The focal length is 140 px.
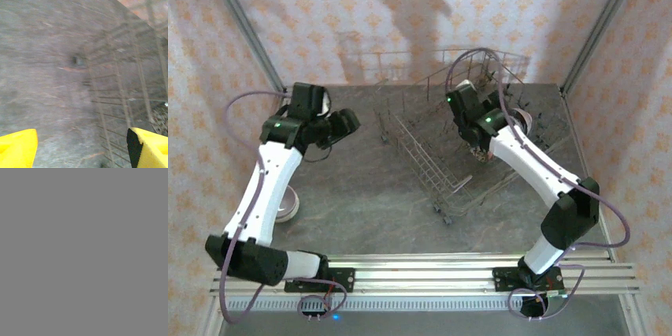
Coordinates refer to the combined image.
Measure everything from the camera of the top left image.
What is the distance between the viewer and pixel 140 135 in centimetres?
7.8

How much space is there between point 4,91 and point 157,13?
575 millimetres

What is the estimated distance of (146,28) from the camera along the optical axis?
554 millimetres

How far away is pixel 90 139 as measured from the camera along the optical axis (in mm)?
398

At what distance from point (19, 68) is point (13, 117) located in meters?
0.115

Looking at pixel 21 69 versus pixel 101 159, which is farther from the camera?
pixel 101 159

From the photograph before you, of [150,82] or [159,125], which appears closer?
[159,125]

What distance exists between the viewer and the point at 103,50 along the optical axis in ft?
1.454

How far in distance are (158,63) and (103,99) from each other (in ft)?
1.040

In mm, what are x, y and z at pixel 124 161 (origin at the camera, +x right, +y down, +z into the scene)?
(134, 253, 451)

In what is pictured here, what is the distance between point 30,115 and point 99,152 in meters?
0.230

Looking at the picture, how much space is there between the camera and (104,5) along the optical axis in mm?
460

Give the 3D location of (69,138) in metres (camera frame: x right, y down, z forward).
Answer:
(-0.040, 0.146, 0.368)

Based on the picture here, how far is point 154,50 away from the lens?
0.567 meters

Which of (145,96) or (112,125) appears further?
(145,96)

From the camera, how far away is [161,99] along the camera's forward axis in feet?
1.857

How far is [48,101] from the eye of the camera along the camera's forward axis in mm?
350
